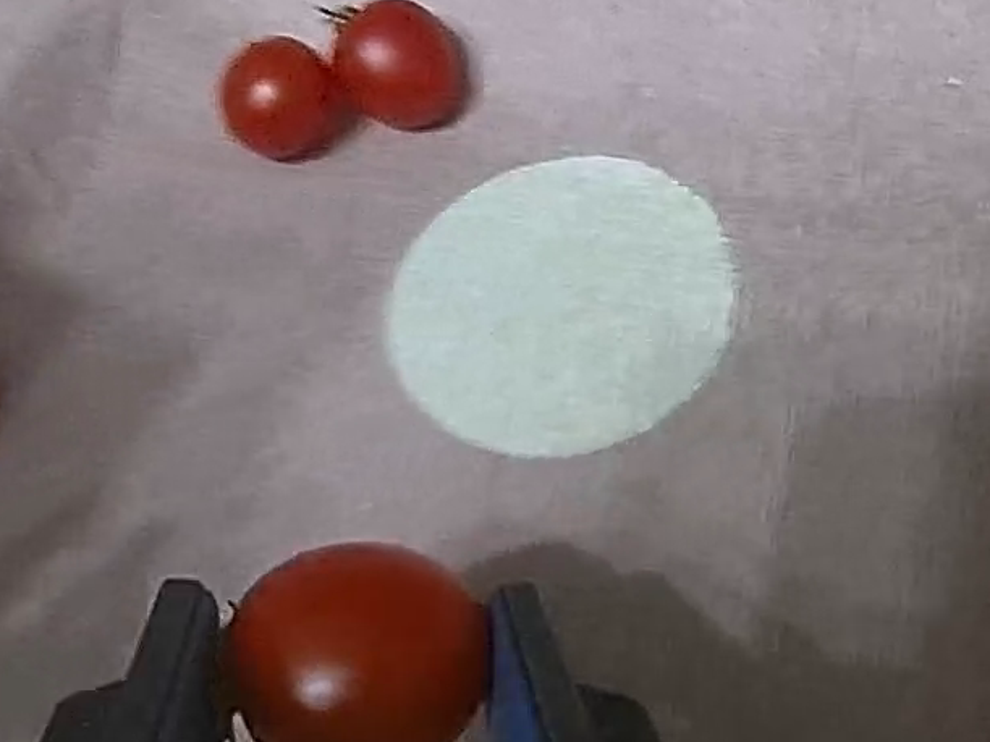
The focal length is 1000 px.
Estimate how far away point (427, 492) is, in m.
0.173
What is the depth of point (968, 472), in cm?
13.4
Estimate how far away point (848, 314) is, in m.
0.163
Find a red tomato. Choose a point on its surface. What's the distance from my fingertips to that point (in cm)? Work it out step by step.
Where the fingertips would meet: at (368, 634), depth ≈ 12.9 cm
Red tomato: at (358, 652), depth ≈ 10.3 cm
Forward = object depth - fingertip depth = 10.3 - 12.9 = -2.6 cm
Right of the fingertips ≈ -0.1 cm
Down from the fingertips ≈ -0.5 cm
Total distance = √(forward² + right² + down²) = √((-2.6)² + (-0.1)² + (-0.5)²) = 2.6 cm
